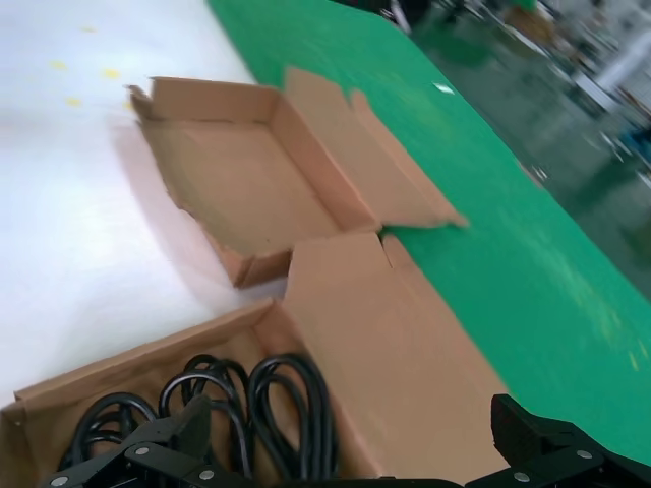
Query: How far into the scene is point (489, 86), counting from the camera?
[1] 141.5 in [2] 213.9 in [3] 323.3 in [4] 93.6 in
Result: 1
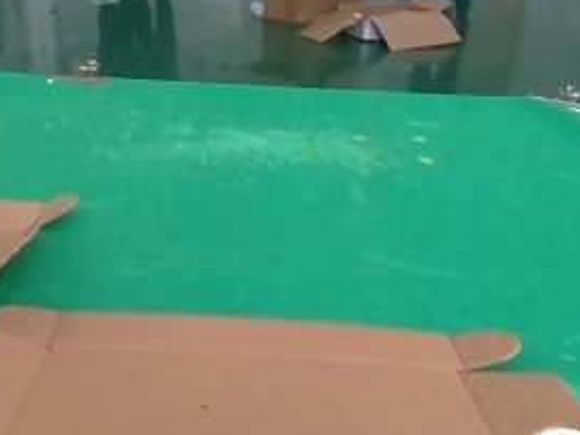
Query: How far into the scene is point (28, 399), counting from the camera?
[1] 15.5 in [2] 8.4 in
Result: 1
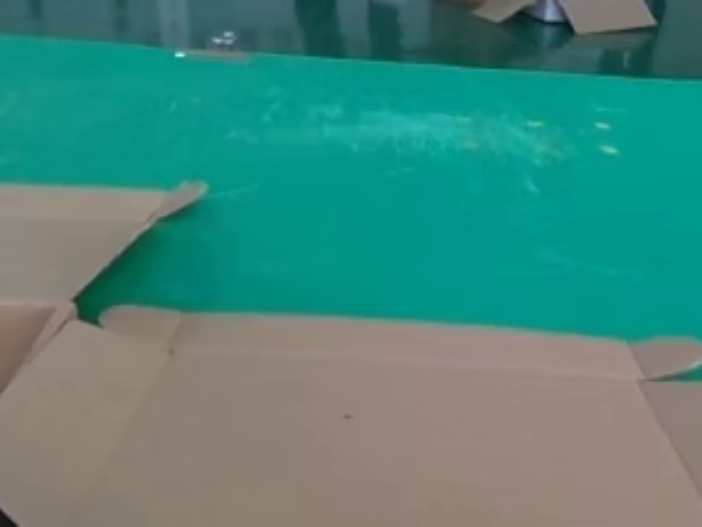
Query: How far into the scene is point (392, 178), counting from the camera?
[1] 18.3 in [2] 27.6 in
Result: 2
